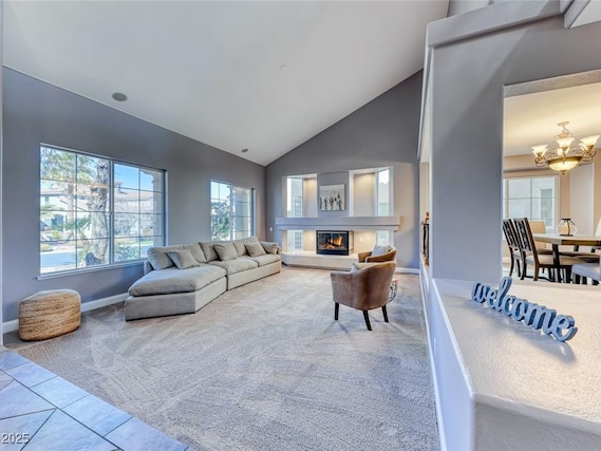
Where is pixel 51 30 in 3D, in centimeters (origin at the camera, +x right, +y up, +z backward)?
(-276, 217, -301)

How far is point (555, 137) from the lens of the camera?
13.7 ft

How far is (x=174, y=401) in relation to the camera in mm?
1876

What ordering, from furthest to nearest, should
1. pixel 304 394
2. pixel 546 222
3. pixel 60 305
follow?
pixel 546 222 > pixel 60 305 > pixel 304 394

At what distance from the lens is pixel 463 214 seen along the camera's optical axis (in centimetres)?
193

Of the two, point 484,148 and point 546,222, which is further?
point 546,222

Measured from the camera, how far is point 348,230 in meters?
6.85

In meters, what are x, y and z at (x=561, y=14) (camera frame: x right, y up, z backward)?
(1.67, 1.35, -1.64)

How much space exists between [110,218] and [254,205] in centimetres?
384

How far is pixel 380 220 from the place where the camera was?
21.1 ft

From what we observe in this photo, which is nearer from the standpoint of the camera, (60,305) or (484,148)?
(484,148)

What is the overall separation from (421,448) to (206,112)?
550 centimetres

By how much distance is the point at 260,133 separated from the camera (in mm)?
6323

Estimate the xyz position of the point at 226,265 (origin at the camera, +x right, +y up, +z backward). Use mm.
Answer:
(-1342, -736, -4865)

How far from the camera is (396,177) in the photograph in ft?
20.9

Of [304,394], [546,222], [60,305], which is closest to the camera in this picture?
[304,394]

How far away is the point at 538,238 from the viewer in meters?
3.36

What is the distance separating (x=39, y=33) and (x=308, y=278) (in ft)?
17.2

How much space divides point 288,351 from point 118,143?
13.7 ft

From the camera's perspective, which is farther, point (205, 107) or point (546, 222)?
point (546, 222)

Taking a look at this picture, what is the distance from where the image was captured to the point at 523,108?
3069 mm

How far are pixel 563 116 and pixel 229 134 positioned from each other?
18.6 ft

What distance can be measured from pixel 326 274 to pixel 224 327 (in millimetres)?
3347
